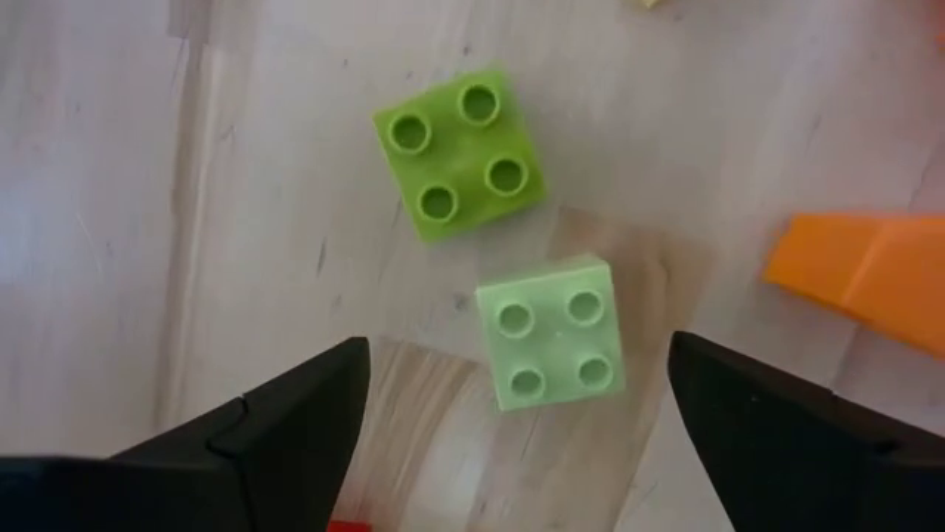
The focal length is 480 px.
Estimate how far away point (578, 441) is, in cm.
14.0
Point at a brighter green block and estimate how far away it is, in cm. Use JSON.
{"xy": [458, 157], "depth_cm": 10.6}
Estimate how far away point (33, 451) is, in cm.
14.7
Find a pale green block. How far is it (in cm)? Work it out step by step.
Position in the image: (548, 333)
Endpoints: (487, 347), (617, 319)
Span in pixels = √((617 - 487)² + (347 - 319)²) = 133 px
True span ≈ 3.1 cm
Distance = focal length · true span / span in pixels = 480 · 3.1 / 133 = 11.2 cm
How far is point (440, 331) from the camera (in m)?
0.135
